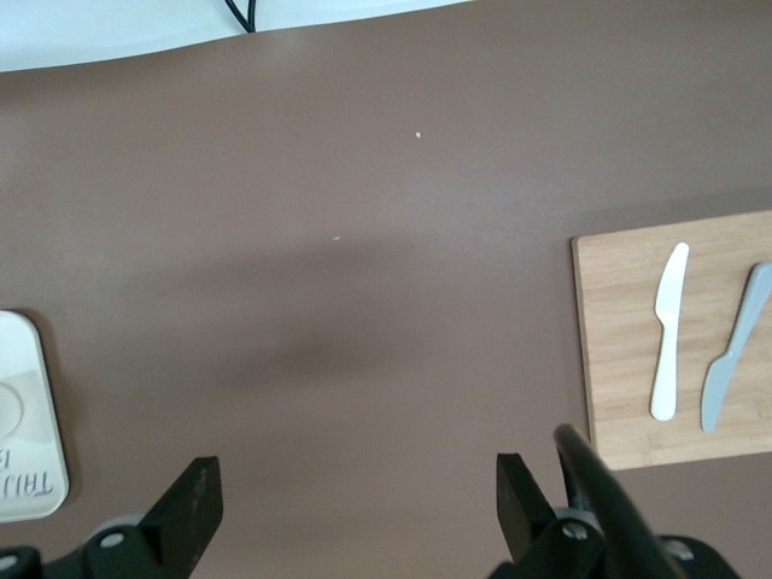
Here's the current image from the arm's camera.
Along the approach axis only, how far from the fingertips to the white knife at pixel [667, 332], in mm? 281 millimeters.
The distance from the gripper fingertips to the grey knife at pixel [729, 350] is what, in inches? 17.4 inches.
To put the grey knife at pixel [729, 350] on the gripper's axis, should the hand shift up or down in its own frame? Down.
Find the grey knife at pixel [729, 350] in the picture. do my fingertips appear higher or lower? Lower.
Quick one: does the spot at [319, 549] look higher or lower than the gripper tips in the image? Lower.
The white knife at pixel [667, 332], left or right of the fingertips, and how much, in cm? 28.2 centimeters right.
